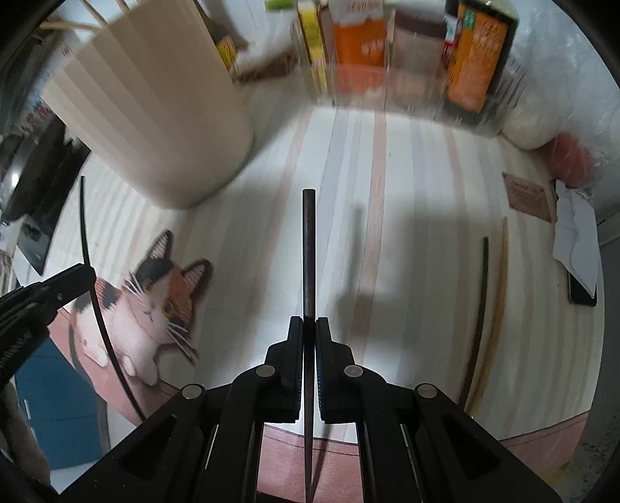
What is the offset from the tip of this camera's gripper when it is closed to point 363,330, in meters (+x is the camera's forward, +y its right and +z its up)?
(0.041, 0.040, -0.013)

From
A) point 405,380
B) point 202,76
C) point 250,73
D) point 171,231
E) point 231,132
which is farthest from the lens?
point 250,73

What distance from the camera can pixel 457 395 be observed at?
14.5 centimetres

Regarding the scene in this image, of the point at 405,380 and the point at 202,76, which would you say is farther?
the point at 405,380

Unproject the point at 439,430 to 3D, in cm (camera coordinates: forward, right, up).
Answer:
(4.4, 3.5, -4.4)

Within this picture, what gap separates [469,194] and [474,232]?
0.131 feet

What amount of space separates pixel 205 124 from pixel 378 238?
0.169 meters

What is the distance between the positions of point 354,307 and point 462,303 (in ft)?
0.299

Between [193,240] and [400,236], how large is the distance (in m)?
0.193

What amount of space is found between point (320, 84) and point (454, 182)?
182mm

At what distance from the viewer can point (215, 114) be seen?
0.513 feet

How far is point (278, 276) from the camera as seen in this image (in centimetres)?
19.2

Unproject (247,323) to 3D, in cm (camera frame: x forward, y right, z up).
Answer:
(18.6, -5.0, -4.9)

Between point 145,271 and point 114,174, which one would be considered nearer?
point 145,271

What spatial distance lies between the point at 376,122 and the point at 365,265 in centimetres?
16.2

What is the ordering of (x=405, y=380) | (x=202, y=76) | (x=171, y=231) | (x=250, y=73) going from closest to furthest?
1. (x=202, y=76)
2. (x=405, y=380)
3. (x=171, y=231)
4. (x=250, y=73)

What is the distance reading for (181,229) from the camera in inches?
8.83

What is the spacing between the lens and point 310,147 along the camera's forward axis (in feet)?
0.729

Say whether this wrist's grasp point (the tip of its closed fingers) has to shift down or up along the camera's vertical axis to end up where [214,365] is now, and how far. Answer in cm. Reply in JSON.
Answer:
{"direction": "down", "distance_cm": 5.1}

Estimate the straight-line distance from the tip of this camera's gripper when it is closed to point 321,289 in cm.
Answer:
5.8

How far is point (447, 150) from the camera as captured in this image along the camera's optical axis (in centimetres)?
19.6

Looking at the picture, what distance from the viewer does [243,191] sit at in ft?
0.727

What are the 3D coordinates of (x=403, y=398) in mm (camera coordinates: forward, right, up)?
(62, 30, -42)

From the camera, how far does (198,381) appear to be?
0.179 meters

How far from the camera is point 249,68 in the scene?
0.268 meters

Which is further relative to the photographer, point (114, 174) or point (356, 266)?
point (114, 174)

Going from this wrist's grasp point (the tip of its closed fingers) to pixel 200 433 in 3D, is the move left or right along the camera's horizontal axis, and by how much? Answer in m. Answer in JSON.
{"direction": "left", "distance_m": 0.031}
